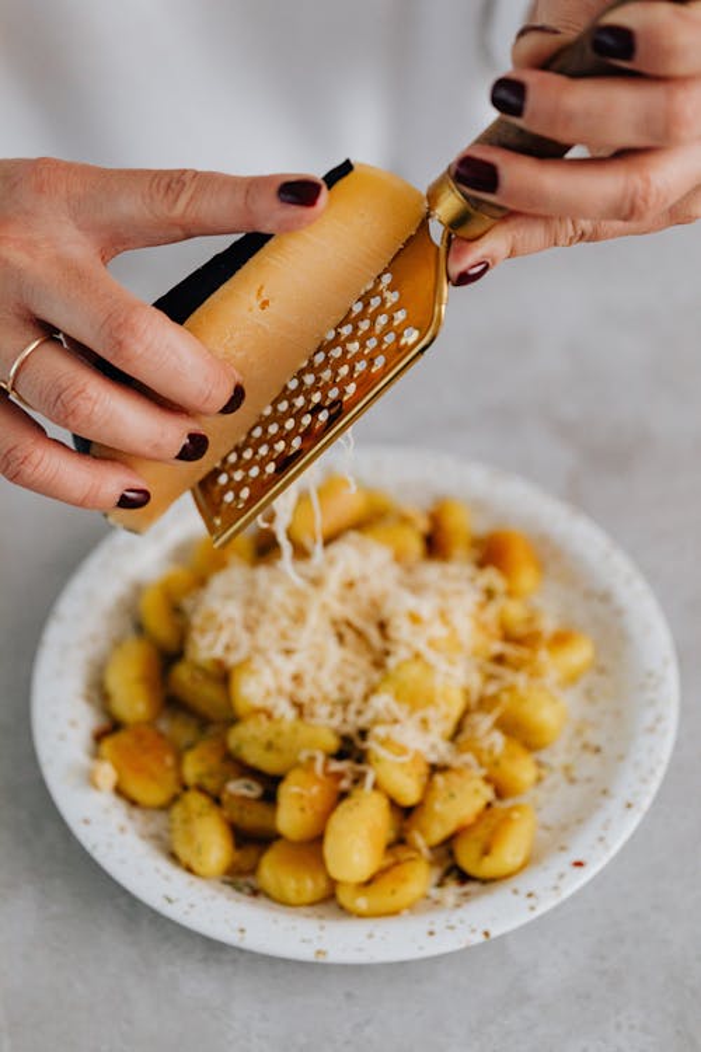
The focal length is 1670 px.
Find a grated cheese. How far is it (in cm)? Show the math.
Location: (344, 637)
Opposite edges: (189, 615), (518, 673)
Span in the image = √((518 − 189)² + (673 − 615)²) = 334 px
Actual span ≈ 11.8 cm
Distance from the camera = focal length × actual span / span in the image = 1670 × 11.8 / 334 = 59.0 cm
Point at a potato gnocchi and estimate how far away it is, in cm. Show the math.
Location: (344, 703)
Opposite edges: (96, 758), (592, 648)
Span in the image = √((592 − 96)² + (758 − 648)²) = 508 px
Actual span ≈ 17.6 cm
Distance from the camera = focal length × actual span / span in the image = 1670 × 17.6 / 508 = 57.9 cm
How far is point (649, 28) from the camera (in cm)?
41.7
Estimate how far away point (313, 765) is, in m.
0.554
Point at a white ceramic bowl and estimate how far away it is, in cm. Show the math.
Location: (565, 797)
Opposite edges: (44, 769), (677, 690)
Span in the image = √((677 − 44)² + (769 − 690)²) = 638 px
Actual span ≈ 22.1 cm
Distance from the camera = focal length × actual span / span in the image = 1670 × 22.1 / 638 = 57.8 cm
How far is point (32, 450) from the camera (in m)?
0.510
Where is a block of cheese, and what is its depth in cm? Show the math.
Location: (283, 313)
Opposite edges: (118, 523), (396, 176)
Span in the image = √((396 − 118)² + (523 − 176)²) = 445 px
Actual span ≈ 13.1 cm
Distance from the camera = focal length × actual span / span in the image = 1670 × 13.1 / 445 = 49.2 cm
